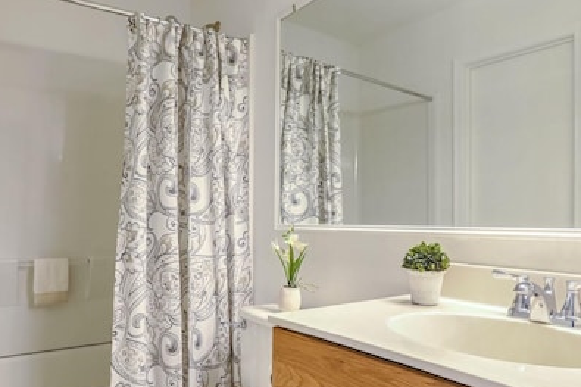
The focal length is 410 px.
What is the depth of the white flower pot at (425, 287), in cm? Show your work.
Edges: (406, 273), (445, 273)
Actual size ≈ 10.2 cm
Size in pixels = 445 - 406 = 39 px
Distance = focal length × actual size / size in pixels = 410 × 10.2 / 39 = 107.2 cm
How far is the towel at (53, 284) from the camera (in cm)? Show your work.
Edges: (50, 257), (50, 304)
Actual size ≈ 25.7 cm
Size in pixels = 304 - 257 = 47 px
Distance = focal length × actual size / size in pixels = 410 × 25.7 / 47 = 224.2 cm
